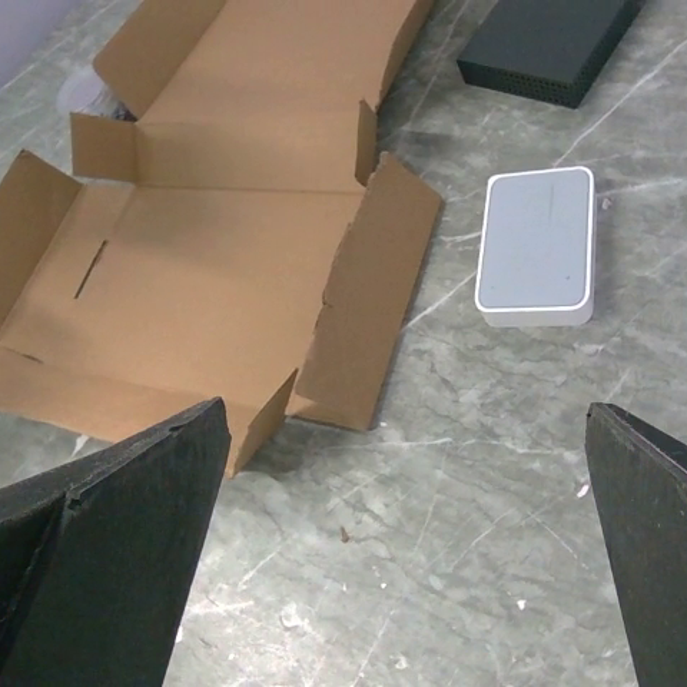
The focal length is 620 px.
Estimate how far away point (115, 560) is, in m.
0.096
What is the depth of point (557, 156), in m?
0.436
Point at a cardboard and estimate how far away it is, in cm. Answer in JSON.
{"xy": [168, 289], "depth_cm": 50.9}
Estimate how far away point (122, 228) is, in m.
0.563
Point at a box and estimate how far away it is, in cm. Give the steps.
Pixel: (538, 215)
Edges: (481, 246), (593, 246)
Size in the image = 593 - 481 = 112 px
Actual size: about 6.9 cm
Depth = focal length * actual size / size in the image = 620 * 6.9 / 112 = 38.2 cm
